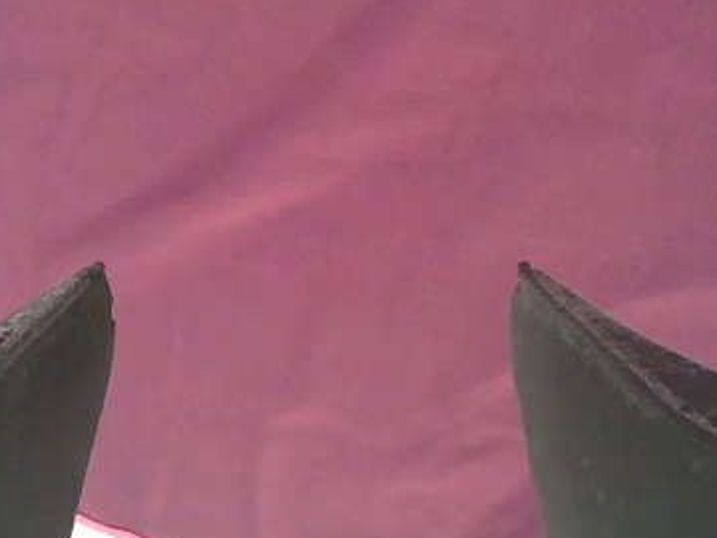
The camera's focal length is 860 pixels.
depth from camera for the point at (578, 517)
Roughly 116 mm.
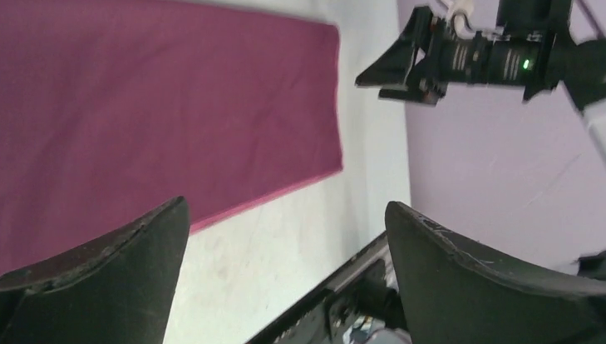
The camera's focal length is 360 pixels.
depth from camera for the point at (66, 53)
Roughly 280 mm.
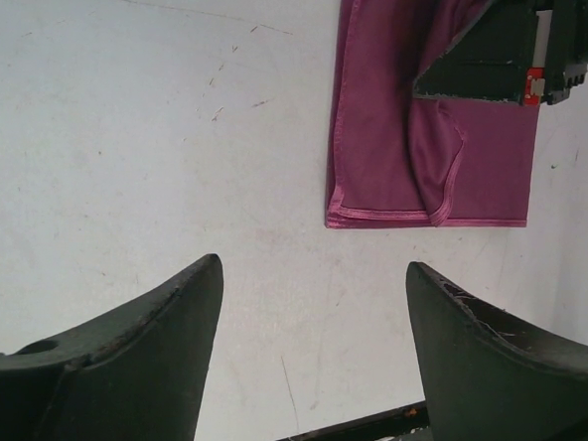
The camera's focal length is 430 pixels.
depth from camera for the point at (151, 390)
Roughly 90 mm.
